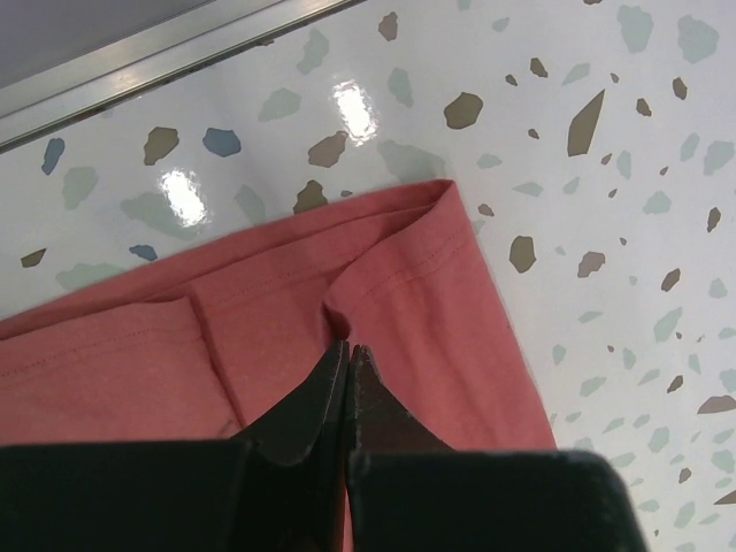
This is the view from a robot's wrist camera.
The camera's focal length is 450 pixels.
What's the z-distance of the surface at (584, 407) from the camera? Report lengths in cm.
Somewhere near 25.5cm.
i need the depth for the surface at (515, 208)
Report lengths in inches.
The surface at (515, 208) sits about 8.6in away.
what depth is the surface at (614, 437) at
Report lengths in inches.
Close to 10.4in.
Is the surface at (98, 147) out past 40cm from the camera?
nope
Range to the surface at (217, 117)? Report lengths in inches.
7.5in from the camera.
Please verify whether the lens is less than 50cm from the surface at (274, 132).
yep
